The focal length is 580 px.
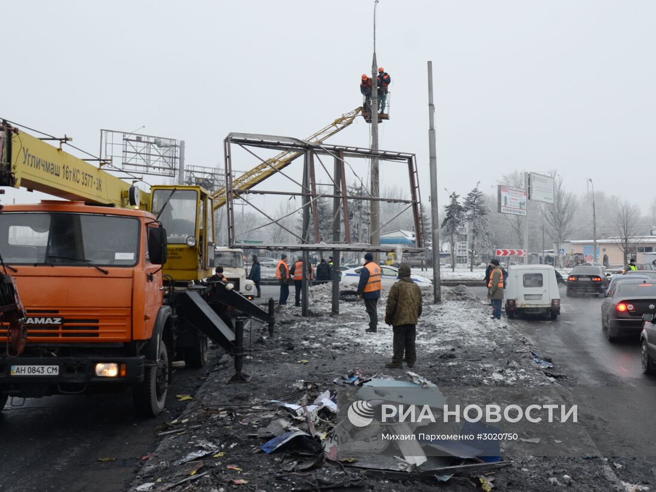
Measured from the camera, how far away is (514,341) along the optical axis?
1293cm

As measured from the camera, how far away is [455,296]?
2564cm

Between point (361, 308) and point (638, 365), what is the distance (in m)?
10.4

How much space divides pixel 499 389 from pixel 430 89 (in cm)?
1540

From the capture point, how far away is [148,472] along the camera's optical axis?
17.3 ft

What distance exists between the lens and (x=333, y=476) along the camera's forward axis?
4857 mm

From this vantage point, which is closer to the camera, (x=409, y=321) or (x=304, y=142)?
(x=409, y=321)

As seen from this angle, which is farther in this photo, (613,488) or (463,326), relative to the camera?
(463,326)

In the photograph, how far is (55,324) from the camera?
640 centimetres

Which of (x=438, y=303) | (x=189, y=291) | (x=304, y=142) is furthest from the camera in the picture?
(x=438, y=303)

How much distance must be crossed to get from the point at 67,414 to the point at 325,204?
10.9 m

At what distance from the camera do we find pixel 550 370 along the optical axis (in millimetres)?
10320

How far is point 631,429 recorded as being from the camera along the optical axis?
21.9 feet

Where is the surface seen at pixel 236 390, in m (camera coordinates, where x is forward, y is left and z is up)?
(8.41, 1.32, -2.09)

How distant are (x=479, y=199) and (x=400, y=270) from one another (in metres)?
57.5

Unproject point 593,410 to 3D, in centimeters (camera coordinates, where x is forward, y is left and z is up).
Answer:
(754, -347, -215)

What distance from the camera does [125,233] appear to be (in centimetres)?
726

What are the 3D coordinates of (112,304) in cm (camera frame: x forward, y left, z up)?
(655, 241, -66)

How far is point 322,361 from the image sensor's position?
419 inches

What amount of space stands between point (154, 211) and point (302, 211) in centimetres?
362

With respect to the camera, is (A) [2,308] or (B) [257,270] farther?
(B) [257,270]

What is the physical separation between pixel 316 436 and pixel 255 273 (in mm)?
18276

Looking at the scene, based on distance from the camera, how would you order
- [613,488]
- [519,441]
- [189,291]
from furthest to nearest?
[189,291]
[519,441]
[613,488]
